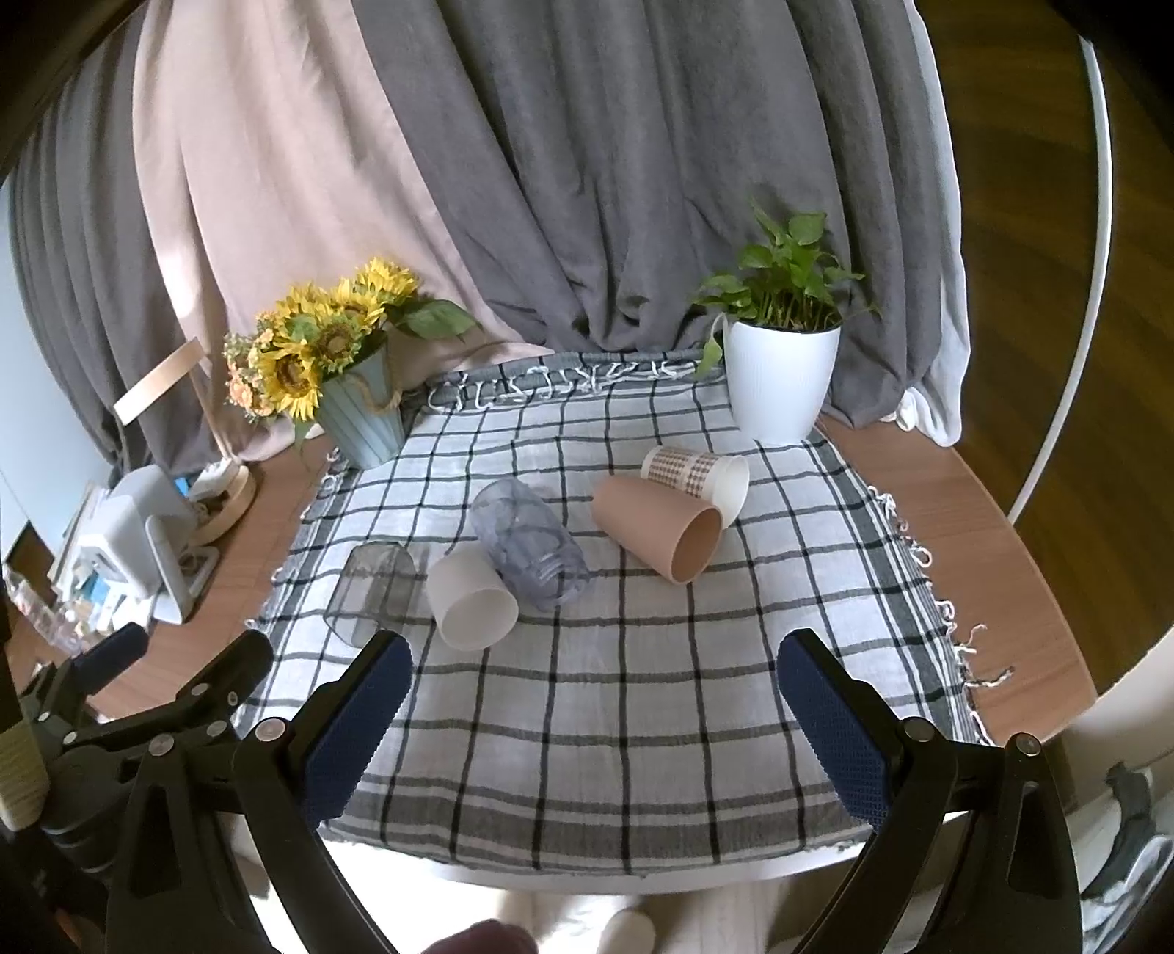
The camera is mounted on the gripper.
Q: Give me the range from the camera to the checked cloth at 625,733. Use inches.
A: ~11.9 in
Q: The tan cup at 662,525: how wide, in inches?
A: ~2.6 in
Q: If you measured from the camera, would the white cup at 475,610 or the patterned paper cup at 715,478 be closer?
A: The white cup
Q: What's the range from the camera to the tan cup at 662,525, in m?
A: ~0.366 m
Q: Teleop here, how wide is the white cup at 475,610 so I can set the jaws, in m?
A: ~0.062 m
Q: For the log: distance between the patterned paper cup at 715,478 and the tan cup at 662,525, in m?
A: ~0.076 m
